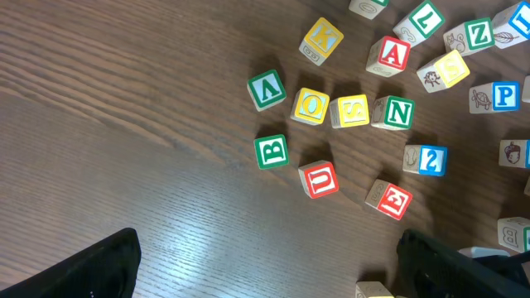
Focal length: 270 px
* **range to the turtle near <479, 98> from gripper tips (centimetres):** 32
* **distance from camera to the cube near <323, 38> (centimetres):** 26
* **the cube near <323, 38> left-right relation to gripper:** right
